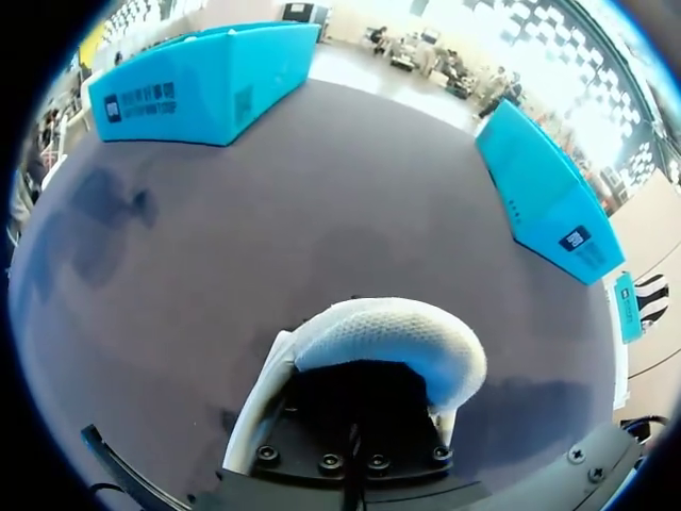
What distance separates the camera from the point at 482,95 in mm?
4300

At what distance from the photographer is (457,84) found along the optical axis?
408.0 cm

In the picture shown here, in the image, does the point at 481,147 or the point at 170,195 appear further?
the point at 481,147

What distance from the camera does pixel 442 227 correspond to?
0.233 m

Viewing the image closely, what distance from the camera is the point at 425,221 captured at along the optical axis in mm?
229

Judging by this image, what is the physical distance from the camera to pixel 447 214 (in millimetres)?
247

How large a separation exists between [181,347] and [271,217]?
0.130 metres

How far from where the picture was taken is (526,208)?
25.6 centimetres

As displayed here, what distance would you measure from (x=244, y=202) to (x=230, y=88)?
0.132m

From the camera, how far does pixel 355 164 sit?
0.244 meters

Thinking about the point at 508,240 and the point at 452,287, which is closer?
the point at 452,287

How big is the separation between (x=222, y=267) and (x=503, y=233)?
1.117ft

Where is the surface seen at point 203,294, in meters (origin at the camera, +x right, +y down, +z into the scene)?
(-0.111, 0.024, 0.136)

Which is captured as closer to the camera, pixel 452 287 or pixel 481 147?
pixel 452 287

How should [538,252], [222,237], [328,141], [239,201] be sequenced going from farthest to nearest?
[538,252]
[328,141]
[239,201]
[222,237]

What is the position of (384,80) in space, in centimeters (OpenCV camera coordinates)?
(53.3, -331.2, 308.2)

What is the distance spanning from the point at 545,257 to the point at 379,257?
322mm

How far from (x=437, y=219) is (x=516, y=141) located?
255 mm

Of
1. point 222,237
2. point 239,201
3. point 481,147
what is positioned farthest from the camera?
point 481,147

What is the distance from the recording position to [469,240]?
0.239 metres

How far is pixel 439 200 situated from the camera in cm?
25.6

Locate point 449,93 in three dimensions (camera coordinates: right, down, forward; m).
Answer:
(2.409, -4.317, 4.161)

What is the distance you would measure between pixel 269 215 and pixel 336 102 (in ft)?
0.929
